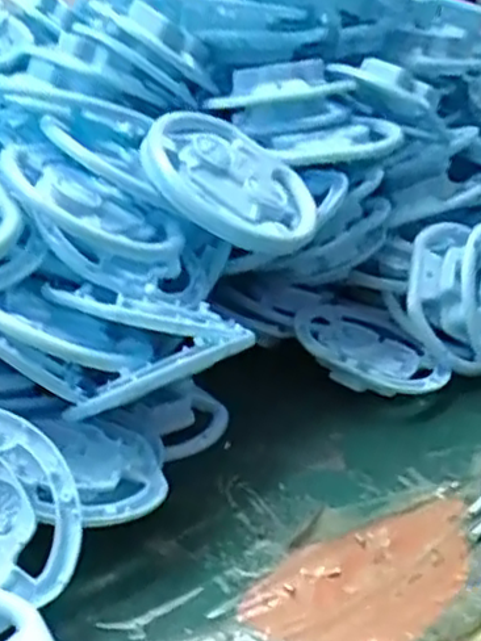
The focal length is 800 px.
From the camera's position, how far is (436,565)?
39.4 centimetres

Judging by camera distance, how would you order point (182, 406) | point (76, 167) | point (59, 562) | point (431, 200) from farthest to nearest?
point (431, 200)
point (182, 406)
point (76, 167)
point (59, 562)

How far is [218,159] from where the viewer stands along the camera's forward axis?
18.03 inches

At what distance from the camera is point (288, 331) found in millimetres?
554

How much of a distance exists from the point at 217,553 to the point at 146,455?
0.214 ft

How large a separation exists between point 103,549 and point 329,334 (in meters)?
0.249

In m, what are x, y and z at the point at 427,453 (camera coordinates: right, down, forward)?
(0.112, 0.081, 0.487)

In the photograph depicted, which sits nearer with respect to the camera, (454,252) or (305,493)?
(305,493)

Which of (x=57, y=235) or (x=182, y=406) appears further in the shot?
(x=182, y=406)

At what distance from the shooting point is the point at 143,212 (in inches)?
17.56

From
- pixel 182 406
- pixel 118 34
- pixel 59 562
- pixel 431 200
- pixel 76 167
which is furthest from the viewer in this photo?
pixel 431 200

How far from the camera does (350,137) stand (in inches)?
21.45

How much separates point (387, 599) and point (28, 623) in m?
0.168

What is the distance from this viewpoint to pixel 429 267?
0.550 m

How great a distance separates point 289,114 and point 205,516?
0.913 ft

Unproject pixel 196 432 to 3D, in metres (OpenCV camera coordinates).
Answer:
(-0.027, 0.070, 0.489)

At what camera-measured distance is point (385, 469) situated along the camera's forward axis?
46.5 centimetres

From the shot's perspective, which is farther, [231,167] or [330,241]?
[330,241]

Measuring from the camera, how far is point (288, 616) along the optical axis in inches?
13.79

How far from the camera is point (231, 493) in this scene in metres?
0.432

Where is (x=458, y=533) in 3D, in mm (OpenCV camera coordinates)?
(113, 111, 417)

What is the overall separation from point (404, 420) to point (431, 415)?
22mm
